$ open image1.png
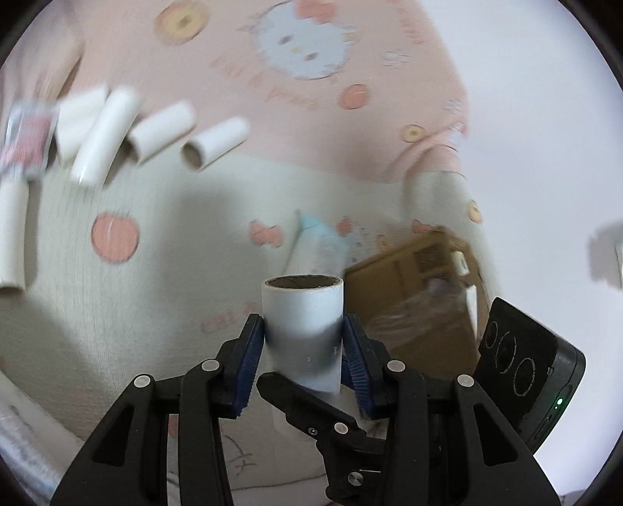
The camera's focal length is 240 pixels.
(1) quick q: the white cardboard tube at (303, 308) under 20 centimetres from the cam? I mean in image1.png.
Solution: yes
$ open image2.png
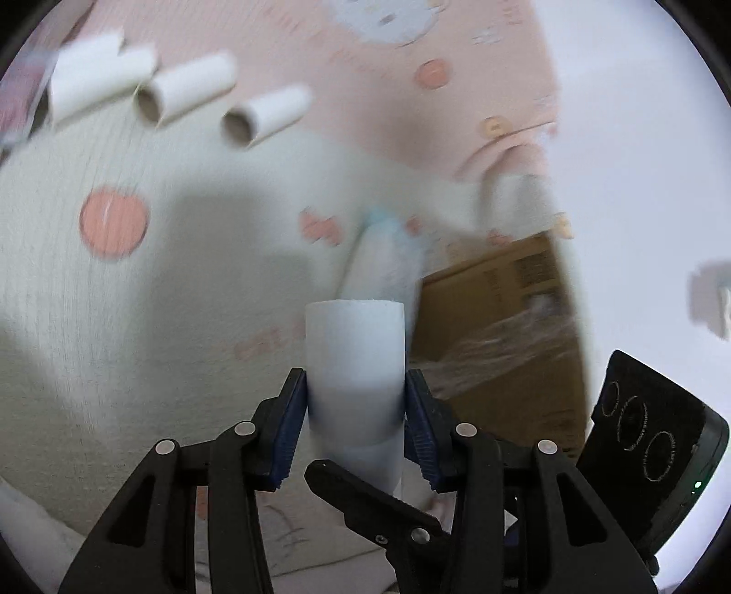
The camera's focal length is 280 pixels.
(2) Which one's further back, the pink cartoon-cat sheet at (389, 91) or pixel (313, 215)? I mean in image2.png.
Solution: the pink cartoon-cat sheet at (389, 91)
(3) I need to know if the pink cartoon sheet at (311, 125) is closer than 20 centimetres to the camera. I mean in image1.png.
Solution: no
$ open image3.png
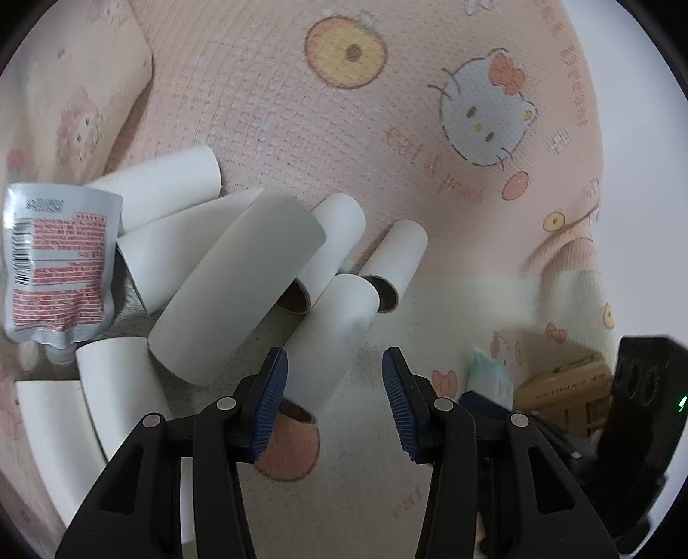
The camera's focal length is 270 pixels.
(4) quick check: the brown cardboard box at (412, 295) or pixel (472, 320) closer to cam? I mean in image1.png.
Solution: pixel (472, 320)
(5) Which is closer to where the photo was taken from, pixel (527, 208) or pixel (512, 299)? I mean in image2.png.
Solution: pixel (512, 299)
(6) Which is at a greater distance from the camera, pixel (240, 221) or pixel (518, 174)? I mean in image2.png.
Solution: pixel (518, 174)
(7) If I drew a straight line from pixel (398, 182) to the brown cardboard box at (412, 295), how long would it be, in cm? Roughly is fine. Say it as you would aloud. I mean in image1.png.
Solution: forty-one centimetres
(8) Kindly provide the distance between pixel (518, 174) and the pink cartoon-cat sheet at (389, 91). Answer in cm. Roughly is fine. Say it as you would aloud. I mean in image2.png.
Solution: thirty-one centimetres
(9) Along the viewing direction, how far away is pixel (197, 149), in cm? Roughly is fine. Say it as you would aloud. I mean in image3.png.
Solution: twelve centimetres
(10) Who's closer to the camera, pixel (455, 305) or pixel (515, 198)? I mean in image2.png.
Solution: pixel (455, 305)
